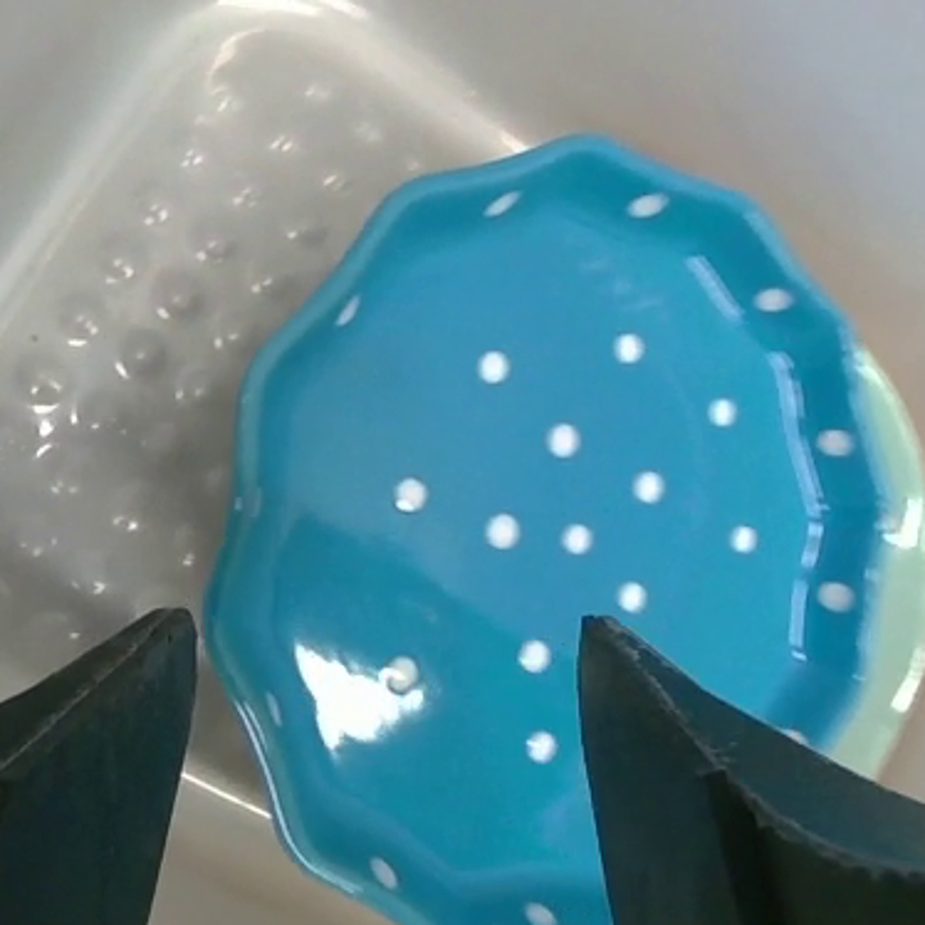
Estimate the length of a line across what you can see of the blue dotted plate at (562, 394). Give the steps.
True size ≈ 17.3 cm
Edges: (271, 780), (812, 287)
Size in pixels = √((812 - 271)² + (780 - 287)²) = 732 px
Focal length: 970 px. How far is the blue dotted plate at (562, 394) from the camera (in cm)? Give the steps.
Depth = focal length × true size / size in pixels = 970 × 17.3 / 732 = 22.9 cm
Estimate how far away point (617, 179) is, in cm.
22.3
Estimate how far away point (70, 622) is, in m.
0.238
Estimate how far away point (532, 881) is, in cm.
22.2
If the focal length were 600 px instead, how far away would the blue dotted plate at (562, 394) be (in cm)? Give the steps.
Depth = focal length × true size / size in pixels = 600 × 17.3 / 732 = 14.2 cm
